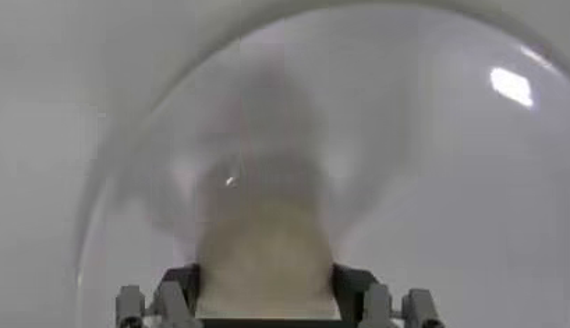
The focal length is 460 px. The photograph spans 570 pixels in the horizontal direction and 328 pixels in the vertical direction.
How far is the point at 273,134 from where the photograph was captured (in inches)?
9.68

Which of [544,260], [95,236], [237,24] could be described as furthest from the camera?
[544,260]

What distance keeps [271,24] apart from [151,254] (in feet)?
0.444

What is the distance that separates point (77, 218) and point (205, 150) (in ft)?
0.264

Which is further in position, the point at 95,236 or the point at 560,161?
the point at 560,161

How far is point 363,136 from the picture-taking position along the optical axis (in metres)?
0.256

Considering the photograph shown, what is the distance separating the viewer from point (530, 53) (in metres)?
0.255

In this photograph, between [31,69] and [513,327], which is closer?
[31,69]

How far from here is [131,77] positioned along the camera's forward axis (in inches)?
9.53

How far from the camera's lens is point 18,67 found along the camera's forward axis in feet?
0.764

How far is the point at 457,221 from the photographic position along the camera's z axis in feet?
0.883

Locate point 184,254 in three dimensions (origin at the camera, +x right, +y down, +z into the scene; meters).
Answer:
(-0.055, 0.049, 0.242)

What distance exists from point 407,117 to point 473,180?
53mm

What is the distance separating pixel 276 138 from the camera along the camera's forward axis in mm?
247

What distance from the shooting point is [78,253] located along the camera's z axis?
9.44 inches

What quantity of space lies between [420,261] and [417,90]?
0.317 feet

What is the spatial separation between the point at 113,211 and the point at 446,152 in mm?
184

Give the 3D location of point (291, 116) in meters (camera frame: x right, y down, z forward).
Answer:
(0.003, -0.025, 0.246)

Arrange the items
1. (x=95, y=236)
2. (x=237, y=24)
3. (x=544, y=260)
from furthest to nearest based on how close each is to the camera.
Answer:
(x=544, y=260)
(x=237, y=24)
(x=95, y=236)

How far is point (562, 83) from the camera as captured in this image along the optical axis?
26.0 centimetres

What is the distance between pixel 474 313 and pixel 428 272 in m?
0.037

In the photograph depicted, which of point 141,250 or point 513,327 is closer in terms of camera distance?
point 141,250

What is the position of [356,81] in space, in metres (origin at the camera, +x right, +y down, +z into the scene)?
(0.037, -0.044, 0.249)
